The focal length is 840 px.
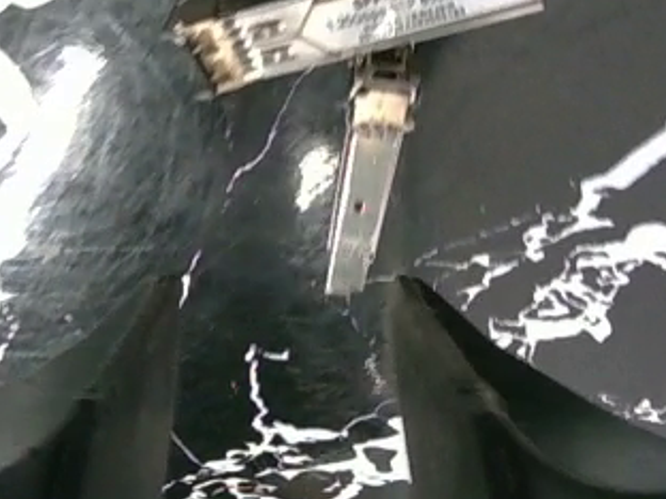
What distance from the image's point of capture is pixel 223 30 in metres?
0.128

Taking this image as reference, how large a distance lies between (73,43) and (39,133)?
0.025 metres

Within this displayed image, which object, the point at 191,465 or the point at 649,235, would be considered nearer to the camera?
the point at 649,235

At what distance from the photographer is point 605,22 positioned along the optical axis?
135 millimetres

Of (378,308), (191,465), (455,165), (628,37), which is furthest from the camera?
(191,465)

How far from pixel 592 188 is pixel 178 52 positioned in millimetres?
84

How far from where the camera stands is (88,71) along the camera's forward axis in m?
0.148

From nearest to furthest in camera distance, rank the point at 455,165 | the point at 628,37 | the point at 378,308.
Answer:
the point at 628,37
the point at 455,165
the point at 378,308

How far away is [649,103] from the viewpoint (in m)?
0.148

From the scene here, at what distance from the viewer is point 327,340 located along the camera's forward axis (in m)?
0.213

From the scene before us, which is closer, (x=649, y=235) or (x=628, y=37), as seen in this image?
(x=628, y=37)

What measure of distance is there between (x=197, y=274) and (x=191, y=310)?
16 mm

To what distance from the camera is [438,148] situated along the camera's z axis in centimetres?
15.9

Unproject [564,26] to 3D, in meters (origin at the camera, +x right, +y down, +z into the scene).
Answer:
(0.038, -0.037, 0.136)

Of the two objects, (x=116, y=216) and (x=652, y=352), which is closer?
(x=116, y=216)

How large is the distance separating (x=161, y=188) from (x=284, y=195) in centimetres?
2.6

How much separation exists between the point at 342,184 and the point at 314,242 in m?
0.034

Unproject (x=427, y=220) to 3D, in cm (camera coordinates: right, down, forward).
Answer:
(2.0, -0.6, 17.5)

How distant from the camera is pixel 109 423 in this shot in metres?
0.091

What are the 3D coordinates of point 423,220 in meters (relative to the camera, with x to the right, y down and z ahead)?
(0.019, -0.006, 0.175)

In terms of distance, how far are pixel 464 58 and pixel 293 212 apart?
52 mm

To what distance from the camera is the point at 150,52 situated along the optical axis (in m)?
0.144

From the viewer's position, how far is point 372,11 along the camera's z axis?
0.126 metres
